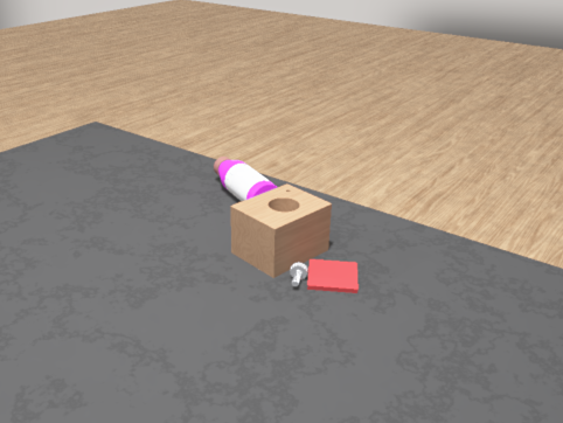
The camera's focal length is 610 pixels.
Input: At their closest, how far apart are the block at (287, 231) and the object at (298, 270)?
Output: 0.4 inches
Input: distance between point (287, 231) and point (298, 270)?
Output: 1.7 inches
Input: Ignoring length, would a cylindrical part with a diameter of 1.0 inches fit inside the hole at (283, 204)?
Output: yes
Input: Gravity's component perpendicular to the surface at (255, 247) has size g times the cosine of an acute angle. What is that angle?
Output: 90°
